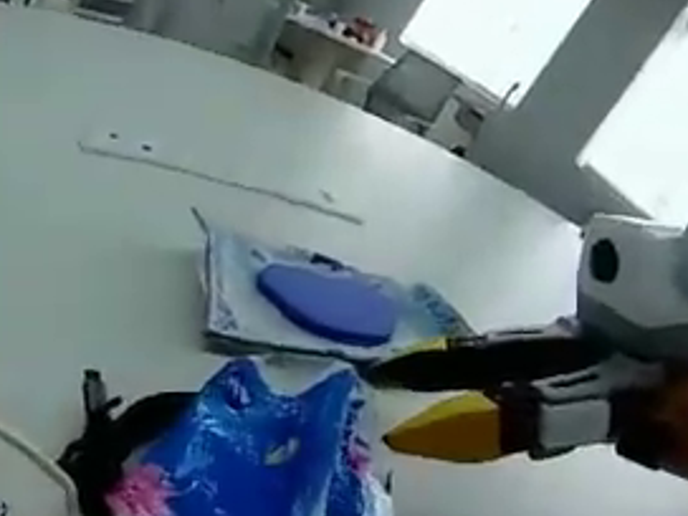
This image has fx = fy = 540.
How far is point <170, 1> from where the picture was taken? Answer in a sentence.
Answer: From where the picture was taken, point <170, 1> is about 1.435 m away.
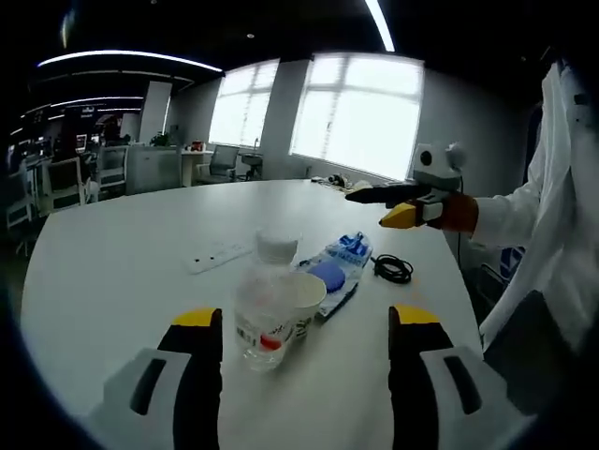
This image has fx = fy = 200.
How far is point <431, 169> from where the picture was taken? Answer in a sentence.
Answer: From where the picture was taken, point <431, 169> is about 0.246 m away.
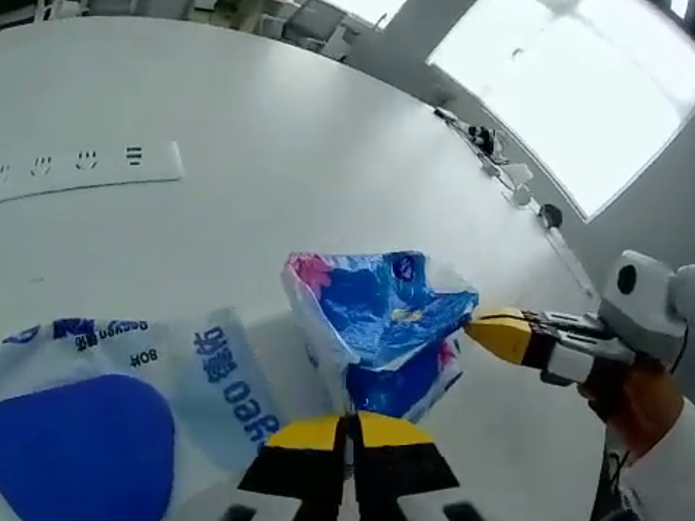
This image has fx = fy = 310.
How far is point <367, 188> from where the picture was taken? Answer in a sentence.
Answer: From where the picture was taken, point <367, 188> is about 0.354 m away.
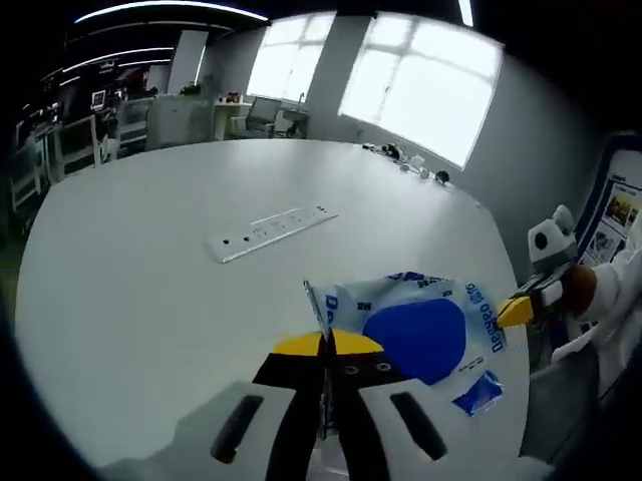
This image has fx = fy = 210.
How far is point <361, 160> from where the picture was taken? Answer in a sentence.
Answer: From where the picture was taken, point <361, 160> is about 1.017 m away.
